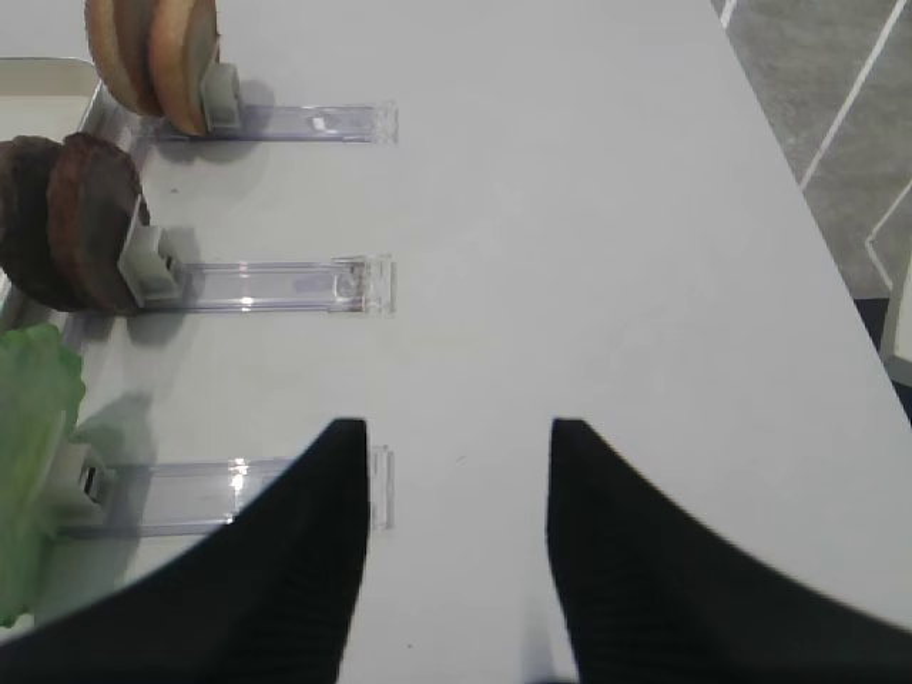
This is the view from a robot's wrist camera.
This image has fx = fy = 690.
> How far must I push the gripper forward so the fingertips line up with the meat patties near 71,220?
0.209 m
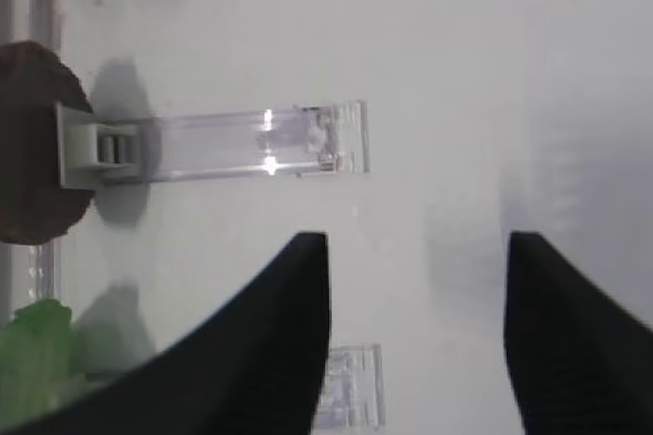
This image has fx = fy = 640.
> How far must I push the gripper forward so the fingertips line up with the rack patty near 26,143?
0.154 m
